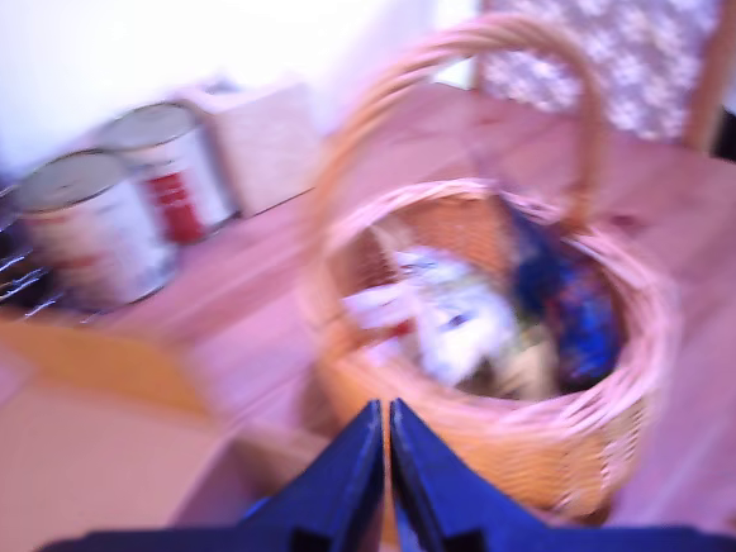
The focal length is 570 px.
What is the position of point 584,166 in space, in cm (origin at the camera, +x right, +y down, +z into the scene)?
(11.5, -5.8, 30.7)

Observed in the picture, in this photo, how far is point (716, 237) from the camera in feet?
1.648

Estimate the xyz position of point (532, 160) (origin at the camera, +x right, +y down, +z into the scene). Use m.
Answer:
(0.183, -0.129, 0.644)

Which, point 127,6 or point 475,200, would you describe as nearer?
point 475,200

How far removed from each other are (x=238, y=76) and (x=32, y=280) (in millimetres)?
283

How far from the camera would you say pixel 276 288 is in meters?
0.530

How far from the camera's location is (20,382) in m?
0.399

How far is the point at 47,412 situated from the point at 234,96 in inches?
13.48

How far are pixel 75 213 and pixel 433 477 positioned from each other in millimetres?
462

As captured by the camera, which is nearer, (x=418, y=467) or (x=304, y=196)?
(x=418, y=467)

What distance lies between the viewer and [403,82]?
0.225 m

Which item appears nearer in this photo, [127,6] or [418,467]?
[418,467]

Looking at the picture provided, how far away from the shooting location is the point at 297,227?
0.602 meters

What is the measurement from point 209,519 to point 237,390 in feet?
0.411

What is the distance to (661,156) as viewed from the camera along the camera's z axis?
2.012 feet

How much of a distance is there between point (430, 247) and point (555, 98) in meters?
0.404

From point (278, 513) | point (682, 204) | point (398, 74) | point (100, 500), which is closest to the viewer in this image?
point (278, 513)

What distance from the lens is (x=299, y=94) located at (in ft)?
1.955

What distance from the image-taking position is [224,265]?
56.7 cm

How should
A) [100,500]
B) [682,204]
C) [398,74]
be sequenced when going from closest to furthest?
1. [398,74]
2. [100,500]
3. [682,204]

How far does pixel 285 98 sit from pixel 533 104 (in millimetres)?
340

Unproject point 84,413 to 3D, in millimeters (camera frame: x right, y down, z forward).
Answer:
(-182, 88, 366)

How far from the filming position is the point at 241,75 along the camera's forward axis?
605 millimetres
